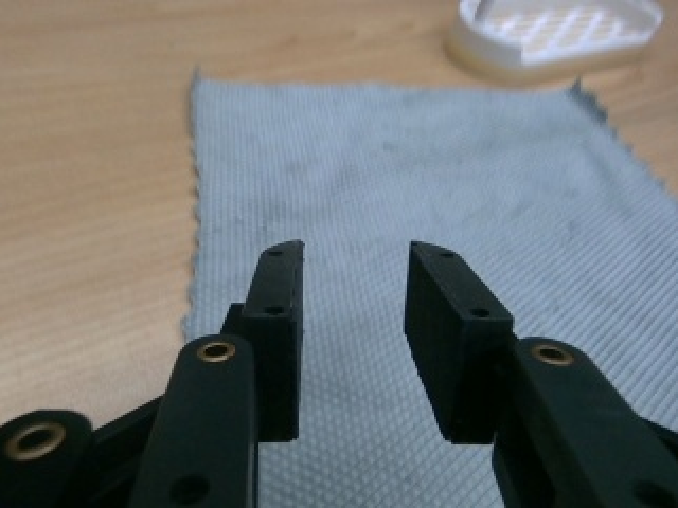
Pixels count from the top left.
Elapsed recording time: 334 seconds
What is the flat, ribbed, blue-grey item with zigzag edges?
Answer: A piece of cloth
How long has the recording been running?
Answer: The recording has been running for 334 seconds.
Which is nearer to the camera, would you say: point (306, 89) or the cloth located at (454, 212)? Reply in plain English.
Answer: The cloth located at (454, 212) is the nearer one.
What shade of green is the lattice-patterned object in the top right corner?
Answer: It isn't green; the lattice-patterned object is white on top with a beige base.
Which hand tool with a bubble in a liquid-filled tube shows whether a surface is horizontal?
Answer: A spirit level
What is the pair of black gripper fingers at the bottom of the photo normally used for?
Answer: They are used for grasping and holding objects.
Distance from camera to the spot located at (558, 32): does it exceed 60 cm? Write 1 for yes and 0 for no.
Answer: 0
